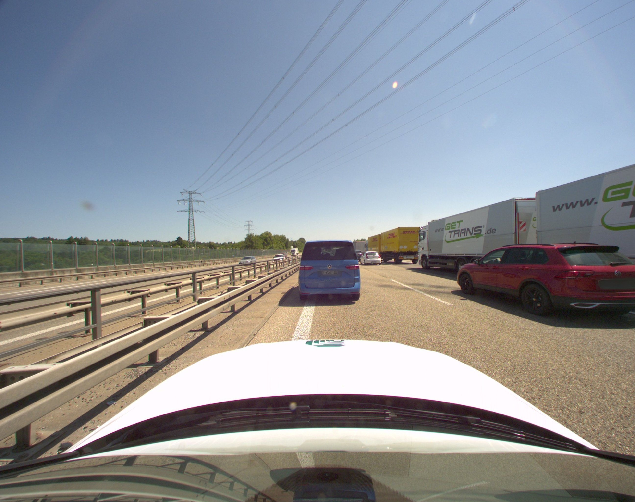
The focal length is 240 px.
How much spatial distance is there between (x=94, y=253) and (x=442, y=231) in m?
33.1

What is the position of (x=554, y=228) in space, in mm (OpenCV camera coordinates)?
(8076, -721, 8248)

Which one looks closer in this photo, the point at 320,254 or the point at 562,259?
the point at 562,259

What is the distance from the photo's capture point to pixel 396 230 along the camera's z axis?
26.9 m

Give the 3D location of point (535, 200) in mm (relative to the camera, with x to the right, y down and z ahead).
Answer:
(7903, -1774, 8779)

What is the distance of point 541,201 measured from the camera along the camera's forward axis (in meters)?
8.77

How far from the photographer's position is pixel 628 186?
6.27 metres

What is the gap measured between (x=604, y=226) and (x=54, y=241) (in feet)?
114

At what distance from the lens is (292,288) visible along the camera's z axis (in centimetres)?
952

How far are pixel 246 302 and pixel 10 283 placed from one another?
22.4 metres

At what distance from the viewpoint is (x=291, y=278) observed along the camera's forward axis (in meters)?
13.1

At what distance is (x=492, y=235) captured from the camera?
36.9 ft

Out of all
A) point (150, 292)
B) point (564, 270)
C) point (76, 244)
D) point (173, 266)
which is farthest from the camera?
point (173, 266)

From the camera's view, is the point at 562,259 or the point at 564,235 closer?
the point at 562,259

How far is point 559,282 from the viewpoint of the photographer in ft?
16.1

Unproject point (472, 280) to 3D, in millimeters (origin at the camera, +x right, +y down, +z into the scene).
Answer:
(4936, 1000, 7802)

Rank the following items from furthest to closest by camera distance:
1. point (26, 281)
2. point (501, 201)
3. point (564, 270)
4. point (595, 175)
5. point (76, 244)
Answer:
1. point (76, 244)
2. point (26, 281)
3. point (501, 201)
4. point (595, 175)
5. point (564, 270)

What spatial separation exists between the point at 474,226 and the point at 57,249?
3287 centimetres

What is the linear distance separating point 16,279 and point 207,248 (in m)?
30.7

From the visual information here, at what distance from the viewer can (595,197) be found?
22.9 ft

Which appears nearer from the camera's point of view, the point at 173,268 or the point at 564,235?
the point at 564,235

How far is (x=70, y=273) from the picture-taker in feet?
72.1

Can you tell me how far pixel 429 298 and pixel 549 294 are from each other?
2865mm
